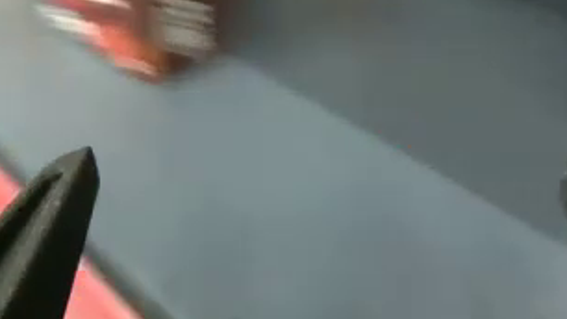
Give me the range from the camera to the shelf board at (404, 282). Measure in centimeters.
22.8

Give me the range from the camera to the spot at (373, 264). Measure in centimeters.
23.5

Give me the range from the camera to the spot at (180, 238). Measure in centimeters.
24.5

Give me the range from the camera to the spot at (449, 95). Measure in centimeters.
31.2

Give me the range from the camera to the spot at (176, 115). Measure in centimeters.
30.1

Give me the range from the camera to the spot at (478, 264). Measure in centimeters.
23.4

